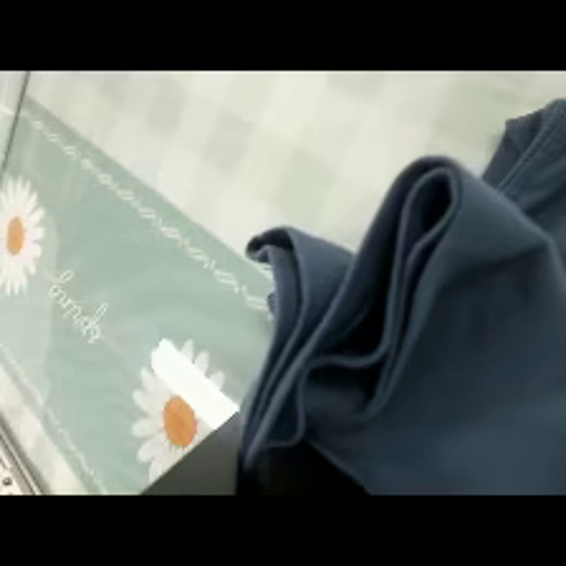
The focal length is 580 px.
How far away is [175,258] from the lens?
1.466 feet

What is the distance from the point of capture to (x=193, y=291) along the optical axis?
43.4cm

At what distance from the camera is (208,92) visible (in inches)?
16.31

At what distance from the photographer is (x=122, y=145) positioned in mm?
493

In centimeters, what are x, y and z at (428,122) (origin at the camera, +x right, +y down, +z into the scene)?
(9.4, -9.9, 30.0)

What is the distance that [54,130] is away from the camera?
576 mm

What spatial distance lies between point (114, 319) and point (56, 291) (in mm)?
106

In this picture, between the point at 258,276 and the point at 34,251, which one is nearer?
the point at 258,276

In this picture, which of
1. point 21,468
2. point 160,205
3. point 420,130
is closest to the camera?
point 420,130

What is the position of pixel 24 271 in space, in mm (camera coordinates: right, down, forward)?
(-240, -46, 628)

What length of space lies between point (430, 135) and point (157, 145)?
0.763ft

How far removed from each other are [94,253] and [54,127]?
0.148 m

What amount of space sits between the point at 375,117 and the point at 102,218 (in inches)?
11.05

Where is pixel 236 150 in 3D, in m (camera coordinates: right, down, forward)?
(-0.007, -0.113, 0.398)

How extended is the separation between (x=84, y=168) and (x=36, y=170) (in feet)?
0.317

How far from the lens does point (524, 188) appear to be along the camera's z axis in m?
0.262

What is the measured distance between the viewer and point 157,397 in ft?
1.533

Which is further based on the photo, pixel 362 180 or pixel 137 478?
pixel 137 478

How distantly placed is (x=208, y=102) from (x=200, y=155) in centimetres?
3.7

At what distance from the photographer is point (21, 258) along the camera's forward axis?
0.632 metres

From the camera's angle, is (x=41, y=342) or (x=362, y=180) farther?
(x=41, y=342)

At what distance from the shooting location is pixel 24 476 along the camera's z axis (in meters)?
0.632

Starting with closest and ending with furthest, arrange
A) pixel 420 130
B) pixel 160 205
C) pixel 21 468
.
1. pixel 420 130
2. pixel 160 205
3. pixel 21 468
